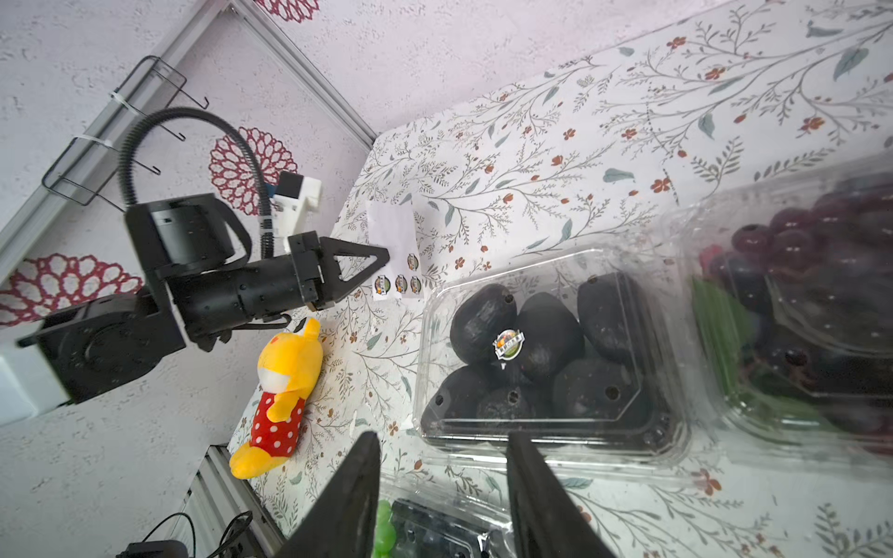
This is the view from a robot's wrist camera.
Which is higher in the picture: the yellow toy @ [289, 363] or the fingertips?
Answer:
the yellow toy @ [289, 363]
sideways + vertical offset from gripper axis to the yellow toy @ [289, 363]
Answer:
left 22.3 centimetres, then down 22.0 centimetres
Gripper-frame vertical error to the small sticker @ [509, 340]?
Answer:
down 5.9 centimetres
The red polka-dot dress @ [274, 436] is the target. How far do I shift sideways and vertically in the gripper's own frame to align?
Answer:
left 23.1 centimetres, then down 28.7 centimetres
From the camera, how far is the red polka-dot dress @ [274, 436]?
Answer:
42.4 centimetres
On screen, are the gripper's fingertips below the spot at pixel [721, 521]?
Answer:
no
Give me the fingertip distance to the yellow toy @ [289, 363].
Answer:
42.2 centimetres
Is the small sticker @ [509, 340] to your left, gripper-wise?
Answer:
no
